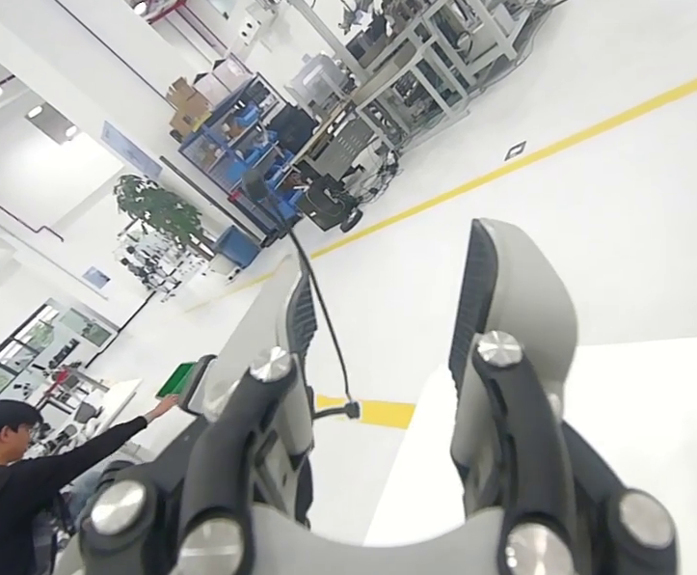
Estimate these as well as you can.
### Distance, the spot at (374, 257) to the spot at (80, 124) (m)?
About 4.38 meters.

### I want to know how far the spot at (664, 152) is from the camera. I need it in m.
About 1.49 meters.

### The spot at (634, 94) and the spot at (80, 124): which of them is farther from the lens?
The spot at (80, 124).

